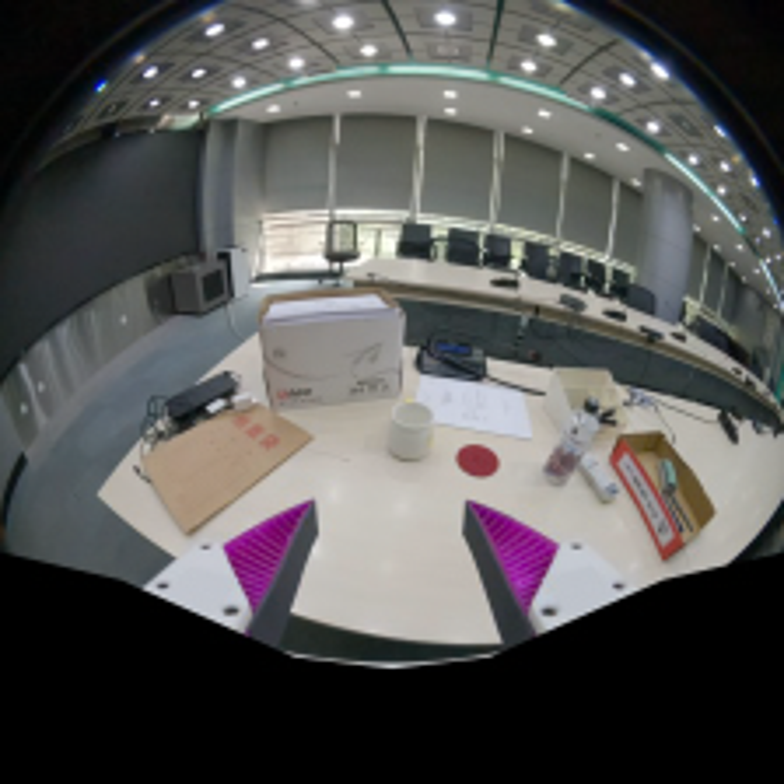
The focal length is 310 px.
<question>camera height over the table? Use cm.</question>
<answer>44.1cm</answer>
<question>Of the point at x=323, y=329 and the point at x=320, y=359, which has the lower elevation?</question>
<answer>the point at x=320, y=359</answer>
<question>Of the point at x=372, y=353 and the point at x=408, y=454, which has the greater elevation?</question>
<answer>the point at x=372, y=353</answer>
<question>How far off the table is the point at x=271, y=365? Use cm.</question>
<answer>12.4cm</answer>
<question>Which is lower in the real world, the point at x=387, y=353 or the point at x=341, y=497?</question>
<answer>the point at x=341, y=497</answer>
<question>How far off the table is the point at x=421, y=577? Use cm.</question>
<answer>0.0cm</answer>
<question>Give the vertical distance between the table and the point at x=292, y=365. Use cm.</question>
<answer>11.9cm</answer>
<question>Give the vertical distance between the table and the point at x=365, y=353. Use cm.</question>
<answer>13.4cm</answer>
